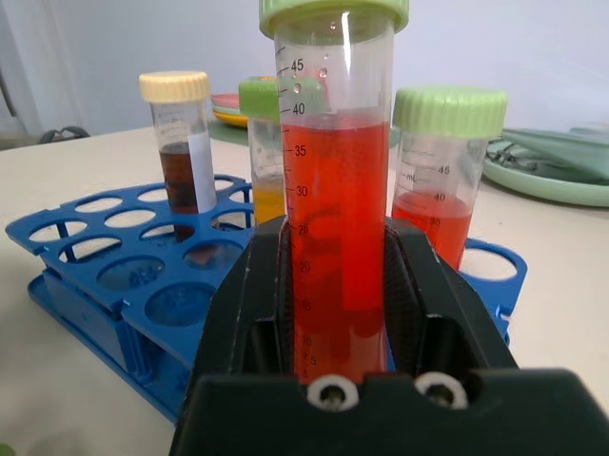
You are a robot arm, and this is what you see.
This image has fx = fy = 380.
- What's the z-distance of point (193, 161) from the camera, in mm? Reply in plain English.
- Point (193, 161) sits 203 mm from the camera.
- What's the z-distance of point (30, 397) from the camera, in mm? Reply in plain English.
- Point (30, 397) sits 157 mm from the camera.
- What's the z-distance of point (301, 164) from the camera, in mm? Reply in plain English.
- Point (301, 164) sits 86 mm from the camera.
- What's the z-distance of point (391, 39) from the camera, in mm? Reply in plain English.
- Point (391, 39) sits 82 mm from the camera.
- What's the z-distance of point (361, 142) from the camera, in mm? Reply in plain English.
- Point (361, 142) sits 83 mm from the camera.
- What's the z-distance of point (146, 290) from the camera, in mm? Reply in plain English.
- Point (146, 290) sits 149 mm from the camera.
